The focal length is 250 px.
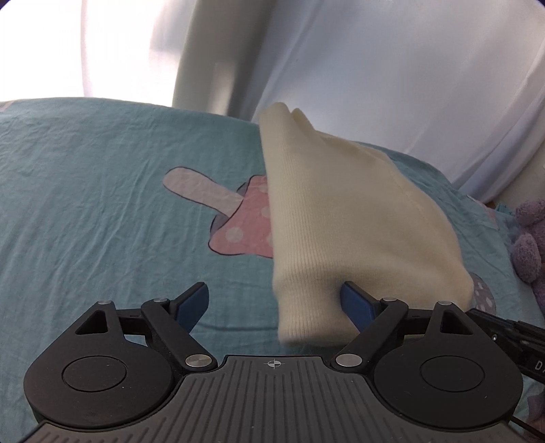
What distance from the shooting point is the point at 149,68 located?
302 mm

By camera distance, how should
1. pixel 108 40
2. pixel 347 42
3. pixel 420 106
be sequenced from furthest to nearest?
pixel 420 106 > pixel 347 42 > pixel 108 40

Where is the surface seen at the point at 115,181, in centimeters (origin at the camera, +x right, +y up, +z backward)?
(-15.0, 4.3, -20.7)

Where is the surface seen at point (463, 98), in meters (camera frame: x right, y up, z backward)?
(0.398, 0.269, -0.376)

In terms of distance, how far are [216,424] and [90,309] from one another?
0.238 feet

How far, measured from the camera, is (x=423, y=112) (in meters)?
0.421

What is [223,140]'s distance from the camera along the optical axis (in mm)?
285

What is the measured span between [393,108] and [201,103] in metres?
0.354

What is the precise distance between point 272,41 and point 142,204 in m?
0.298

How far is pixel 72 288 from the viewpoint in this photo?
0.455 feet

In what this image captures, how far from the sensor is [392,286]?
0.517 feet

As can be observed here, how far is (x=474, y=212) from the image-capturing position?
15.09 inches

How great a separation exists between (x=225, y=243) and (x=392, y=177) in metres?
0.216

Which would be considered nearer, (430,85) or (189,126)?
(189,126)

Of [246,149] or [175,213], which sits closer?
[175,213]

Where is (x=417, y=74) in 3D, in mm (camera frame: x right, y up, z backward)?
(265, 281, -353)

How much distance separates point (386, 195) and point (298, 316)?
0.173 metres

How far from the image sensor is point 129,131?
25.3 centimetres

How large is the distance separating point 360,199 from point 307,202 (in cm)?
5.9

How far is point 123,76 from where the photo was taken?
0.298 meters

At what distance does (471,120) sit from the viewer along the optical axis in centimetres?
41.1

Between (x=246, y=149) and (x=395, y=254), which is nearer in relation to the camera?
(x=395, y=254)

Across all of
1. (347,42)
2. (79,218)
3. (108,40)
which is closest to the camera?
(79,218)
